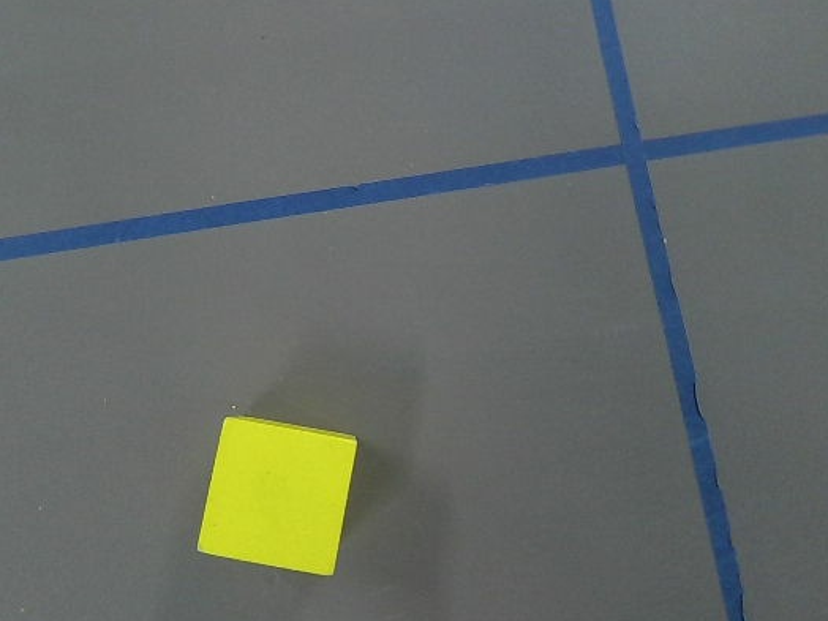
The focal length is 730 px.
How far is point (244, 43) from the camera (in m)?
0.344
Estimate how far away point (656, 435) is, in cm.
32.9
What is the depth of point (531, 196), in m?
0.342
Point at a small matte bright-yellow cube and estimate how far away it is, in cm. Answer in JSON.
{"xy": [280, 474], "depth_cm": 27.2}
